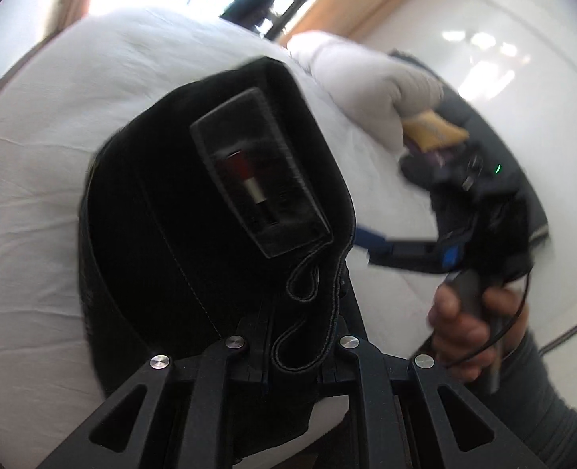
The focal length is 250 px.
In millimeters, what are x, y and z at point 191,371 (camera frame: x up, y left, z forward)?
(-47, 34, 72)

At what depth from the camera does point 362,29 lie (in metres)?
2.252

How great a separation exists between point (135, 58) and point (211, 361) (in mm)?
584

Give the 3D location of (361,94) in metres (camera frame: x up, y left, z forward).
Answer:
(0.610, -0.313, 0.930)

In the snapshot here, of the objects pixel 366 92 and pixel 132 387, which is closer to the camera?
pixel 132 387

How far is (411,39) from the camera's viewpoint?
1978 millimetres

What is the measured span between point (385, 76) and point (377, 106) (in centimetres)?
15.3

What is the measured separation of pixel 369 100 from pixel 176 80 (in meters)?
0.837

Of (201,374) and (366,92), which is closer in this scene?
(201,374)

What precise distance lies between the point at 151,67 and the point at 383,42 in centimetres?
308.8

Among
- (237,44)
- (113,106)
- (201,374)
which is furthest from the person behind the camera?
(237,44)

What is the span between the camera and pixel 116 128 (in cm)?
25.7

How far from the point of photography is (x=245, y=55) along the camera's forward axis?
0.739m

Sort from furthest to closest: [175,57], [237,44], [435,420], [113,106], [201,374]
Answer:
[237,44], [175,57], [113,106], [201,374], [435,420]

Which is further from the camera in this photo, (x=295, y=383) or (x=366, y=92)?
(x=366, y=92)

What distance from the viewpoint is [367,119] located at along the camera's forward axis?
1002 mm

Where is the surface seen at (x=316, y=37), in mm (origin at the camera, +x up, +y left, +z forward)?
(1169, -155, 1132)

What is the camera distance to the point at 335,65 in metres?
0.967

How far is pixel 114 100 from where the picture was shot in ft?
0.897

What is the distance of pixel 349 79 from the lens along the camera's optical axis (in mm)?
934

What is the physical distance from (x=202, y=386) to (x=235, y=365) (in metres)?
0.018

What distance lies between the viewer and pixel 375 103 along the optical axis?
0.942 m

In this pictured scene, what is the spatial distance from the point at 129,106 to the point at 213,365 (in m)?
0.392
